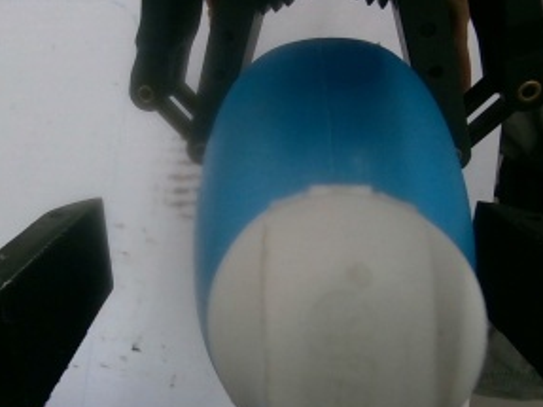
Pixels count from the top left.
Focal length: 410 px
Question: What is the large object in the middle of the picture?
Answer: A blue bottle-like container with a white end

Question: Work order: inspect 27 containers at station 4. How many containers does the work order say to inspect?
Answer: 27 containers

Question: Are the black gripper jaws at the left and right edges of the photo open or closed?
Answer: The gripper is open, with its jaws spread wide apart.

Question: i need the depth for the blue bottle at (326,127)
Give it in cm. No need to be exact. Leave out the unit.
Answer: 7

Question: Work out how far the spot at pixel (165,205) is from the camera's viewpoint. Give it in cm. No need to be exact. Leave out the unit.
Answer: 34

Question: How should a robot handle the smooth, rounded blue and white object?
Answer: Grip it gently and evenly around its sides so that it doesn't slip or get squashed.

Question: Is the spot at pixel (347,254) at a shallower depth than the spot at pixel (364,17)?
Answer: Yes

